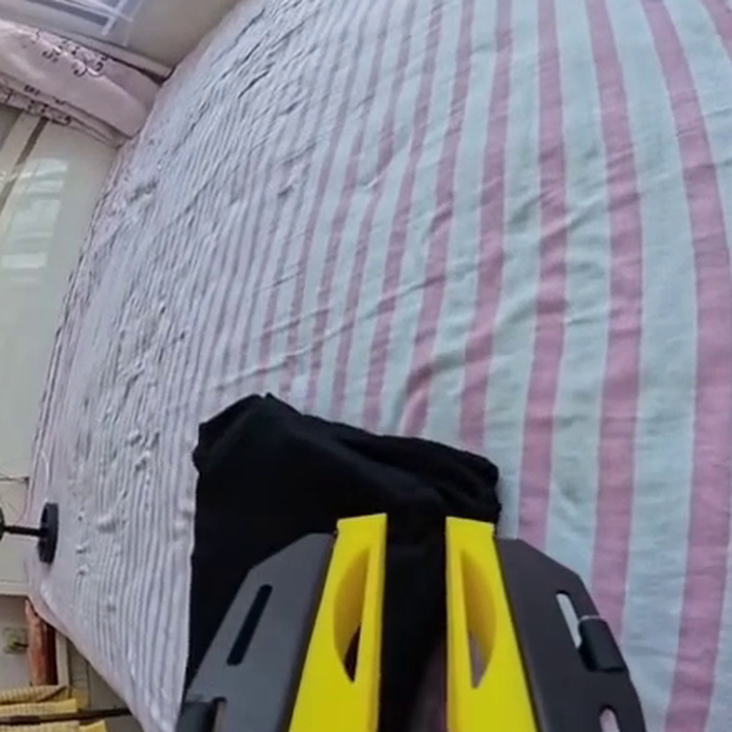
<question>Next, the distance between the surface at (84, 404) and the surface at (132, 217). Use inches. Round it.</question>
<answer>27 inches</answer>
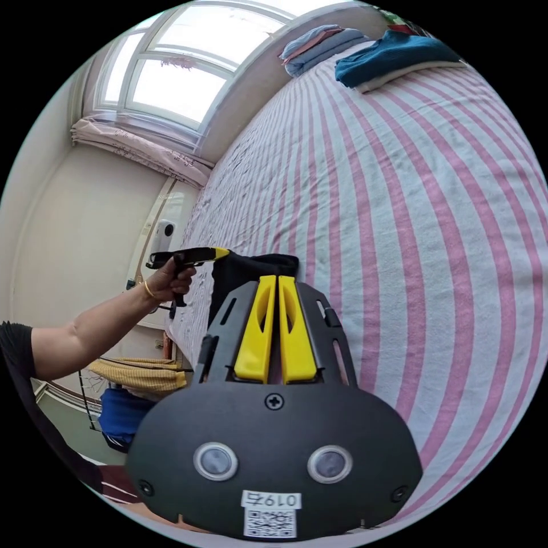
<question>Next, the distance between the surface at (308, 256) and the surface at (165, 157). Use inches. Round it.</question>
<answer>122 inches</answer>
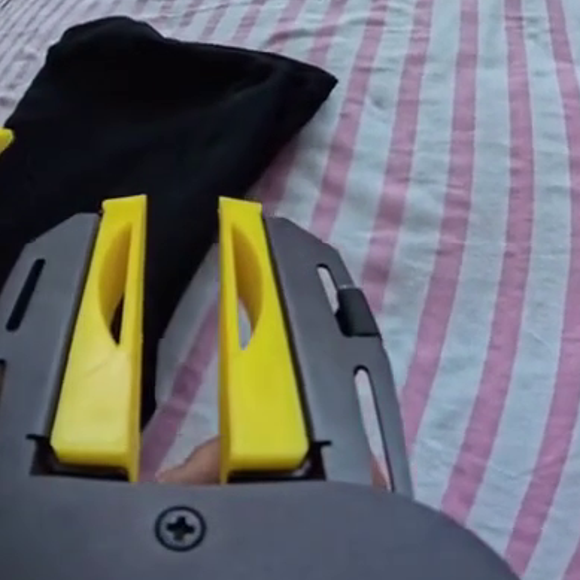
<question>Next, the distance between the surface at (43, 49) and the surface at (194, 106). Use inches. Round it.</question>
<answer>14 inches</answer>
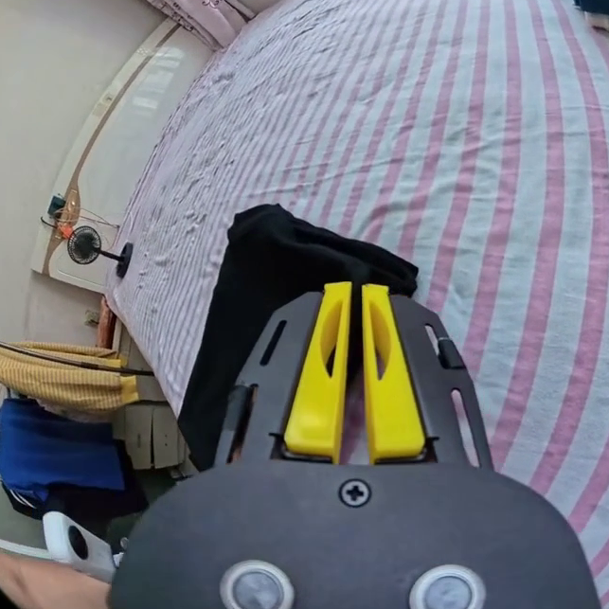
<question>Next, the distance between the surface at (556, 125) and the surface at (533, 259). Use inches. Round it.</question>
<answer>6 inches</answer>
